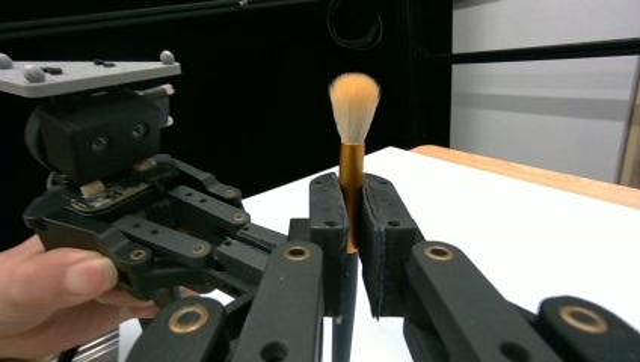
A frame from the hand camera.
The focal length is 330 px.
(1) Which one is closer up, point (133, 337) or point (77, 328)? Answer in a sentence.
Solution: Measured from the camera, the closer of point (133, 337) and point (77, 328) is point (77, 328).
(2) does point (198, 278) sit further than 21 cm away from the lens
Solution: no
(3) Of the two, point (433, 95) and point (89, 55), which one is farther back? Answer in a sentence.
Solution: In this photo, of point (433, 95) and point (89, 55), the more distant one is point (433, 95).
